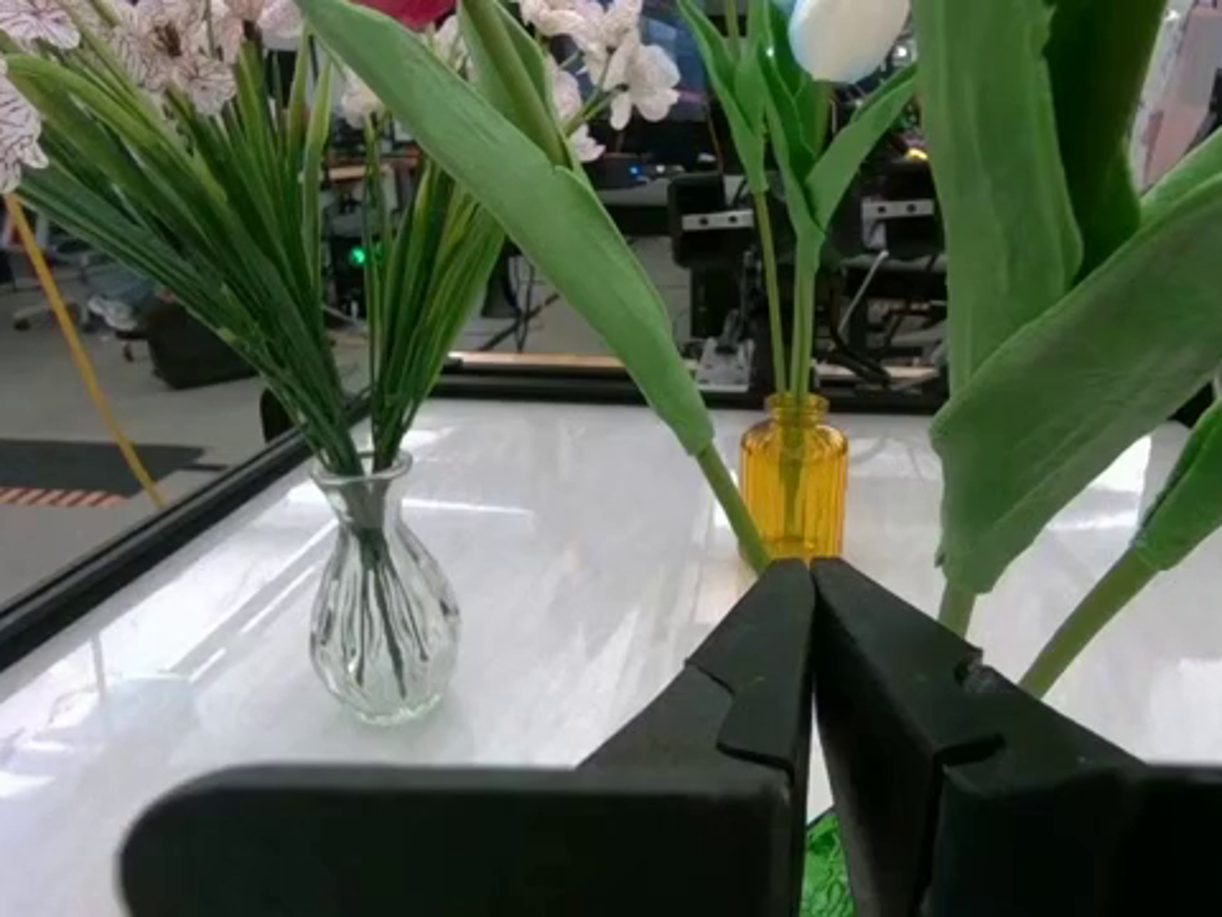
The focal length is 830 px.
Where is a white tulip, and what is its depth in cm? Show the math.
Position in the image: (843, 52)
Opposite edges: (790, 42), (892, 42)
Size in the image = 892 − 790 = 102 px
Physical size ≈ 3.5 cm
Distance = focal length × physical size ÷ size in the image = 830 × 3.5 ÷ 102 = 28.5 cm
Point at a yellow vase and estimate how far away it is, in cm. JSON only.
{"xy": [793, 447], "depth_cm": 45.9}
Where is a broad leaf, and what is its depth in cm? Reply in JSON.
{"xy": [1080, 383], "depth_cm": 8.5}
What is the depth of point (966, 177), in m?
0.081
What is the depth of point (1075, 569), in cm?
48.5
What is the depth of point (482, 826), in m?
0.035
